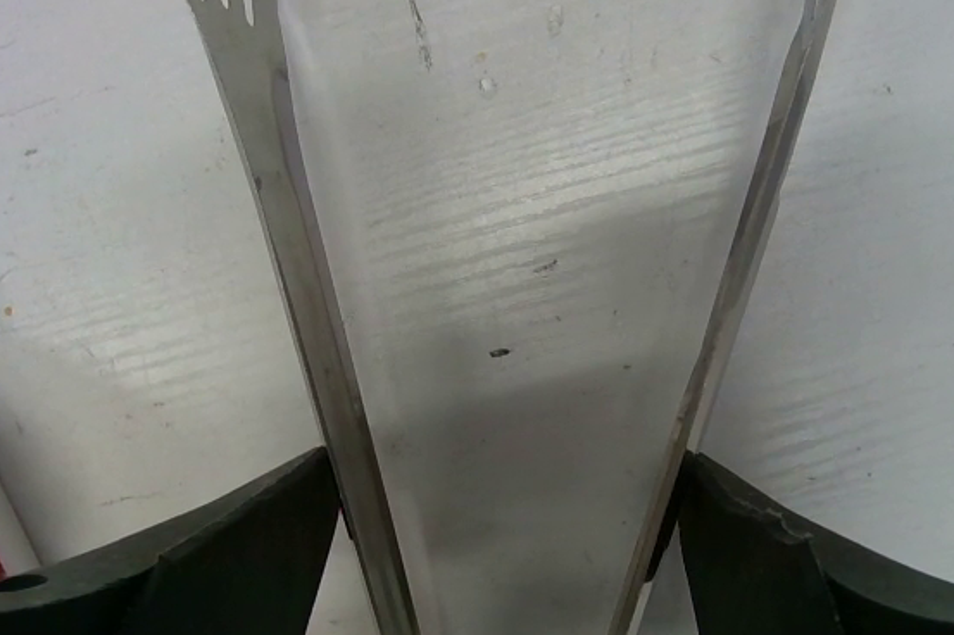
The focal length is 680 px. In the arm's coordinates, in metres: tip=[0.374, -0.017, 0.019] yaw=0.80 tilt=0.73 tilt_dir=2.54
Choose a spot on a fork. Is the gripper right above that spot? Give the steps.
Fork: pixel (244, 38)
Where the gripper would land: (510, 460)
Offset right in the image ≈ -0.058 m
Offset up in the image ≈ 0.091 m
Image right, in the arm's axes = (cos(yaw), sin(yaw)) = (cos(0.80), sin(0.80)) = (0.697, 0.717)
Image up, in the arm's axes = (-sin(yaw), cos(yaw)) = (-0.717, 0.697)
Move = offset right × image right + offset up × image up = -0.058 × (0.697, 0.717) + 0.091 × (-0.717, 0.697) = (-0.106, 0.022) m
Target = tip + move = (0.374, -0.017) + (-0.106, 0.022) = (0.268, 0.005) m
Length of the move = √((-0.106)² + 0.022²) = 0.108 m
Lined up (within 0.02 m)? 0.108 ≥ 0.02, so no
